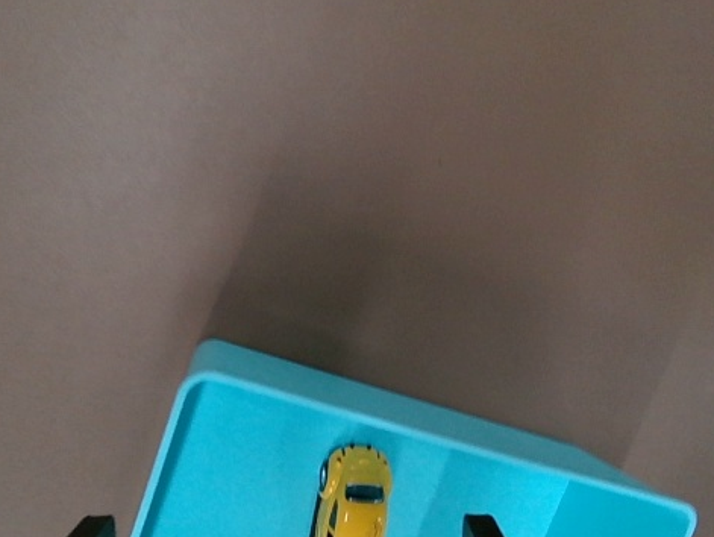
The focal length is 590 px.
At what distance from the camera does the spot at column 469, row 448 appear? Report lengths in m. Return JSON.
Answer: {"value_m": 0.302}
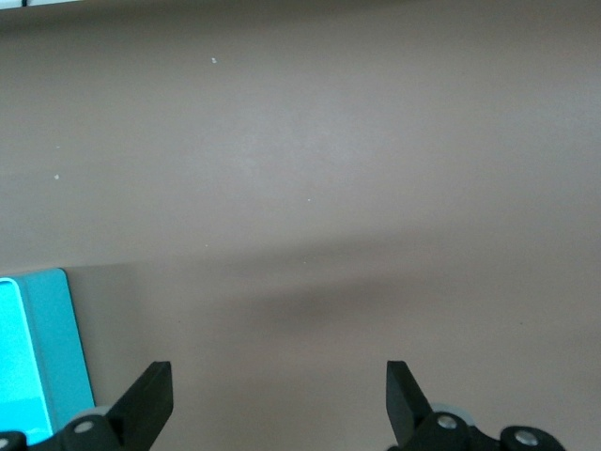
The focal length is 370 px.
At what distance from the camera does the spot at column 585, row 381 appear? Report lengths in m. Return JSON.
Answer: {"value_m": 0.567}
